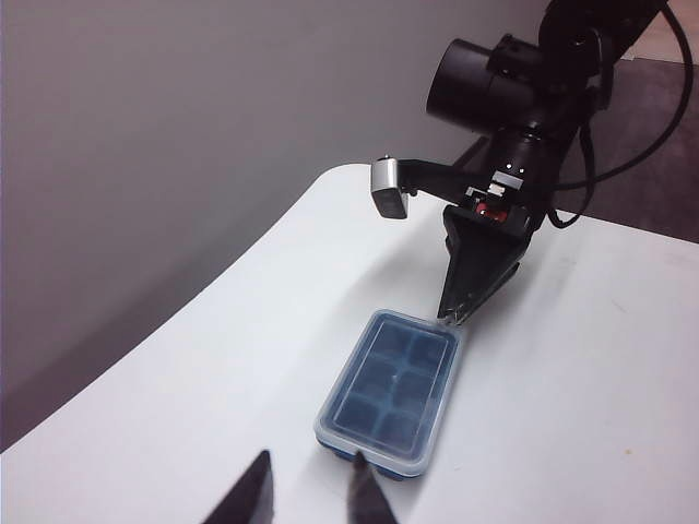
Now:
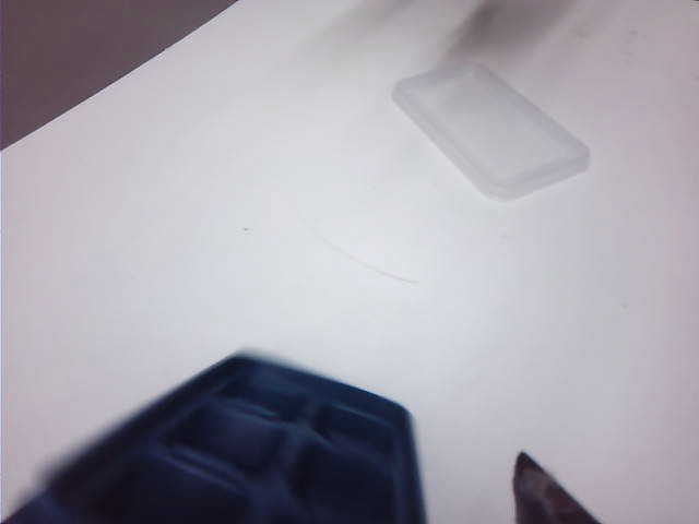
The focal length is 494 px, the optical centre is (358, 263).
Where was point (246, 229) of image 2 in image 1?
hidden
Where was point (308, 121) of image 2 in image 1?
[311, 358]
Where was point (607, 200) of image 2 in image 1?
[541, 428]
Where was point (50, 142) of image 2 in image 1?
[116, 385]
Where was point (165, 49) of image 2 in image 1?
[203, 290]
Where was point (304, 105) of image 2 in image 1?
[308, 342]
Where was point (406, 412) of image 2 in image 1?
out of view
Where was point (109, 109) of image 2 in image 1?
[160, 352]
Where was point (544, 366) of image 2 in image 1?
out of view
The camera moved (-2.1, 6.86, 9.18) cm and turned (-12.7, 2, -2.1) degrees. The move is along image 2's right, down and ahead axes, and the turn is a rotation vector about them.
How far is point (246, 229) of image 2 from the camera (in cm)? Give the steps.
Match in image 1: hidden, so can't triangulate
Depth by eye: about 23.3 cm
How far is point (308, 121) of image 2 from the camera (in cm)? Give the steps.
Match in image 1: (311, 358)
Lens distortion: small
Without the rotation = (311, 358) rotated by (12.7, -2, 2.1) degrees = (293, 245)
Parallax in y = 245 - 121 = 124 px
Pixels from centre = 245 - 263 = -18 px
Depth = (focal length * move down - pixels from centre * move ahead) / parallax = (494 * 6.86 - (-18) * 9.18) / 124 = (3388.84 - (-165.24)) / 124 = 3554.08 / 124 = 28.7 cm
